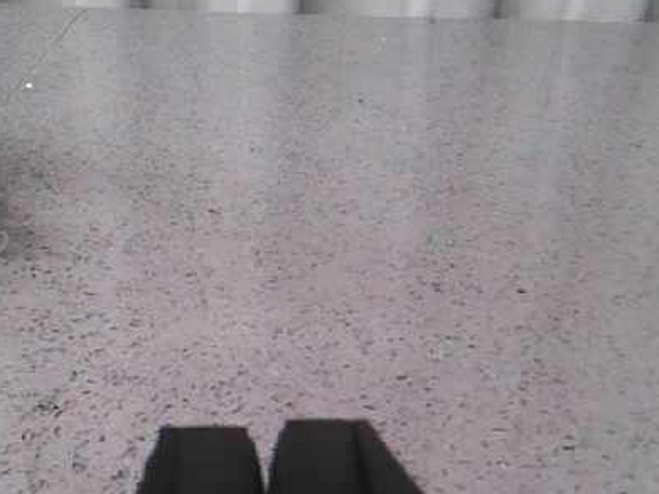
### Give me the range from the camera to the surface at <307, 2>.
Estimated at 0.695 meters.

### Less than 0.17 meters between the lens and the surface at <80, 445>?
No

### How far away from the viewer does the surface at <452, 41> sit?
0.619 meters, roughly.

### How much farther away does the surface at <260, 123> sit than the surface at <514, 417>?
My estimate is 0.198 meters.

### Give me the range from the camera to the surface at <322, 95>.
Roughly 0.493 meters.

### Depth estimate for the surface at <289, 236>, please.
Looks like 0.333 meters.

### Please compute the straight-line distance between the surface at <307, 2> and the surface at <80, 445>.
Just about 0.543 meters.

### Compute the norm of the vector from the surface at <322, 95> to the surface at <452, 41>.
They're about 0.168 meters apart.

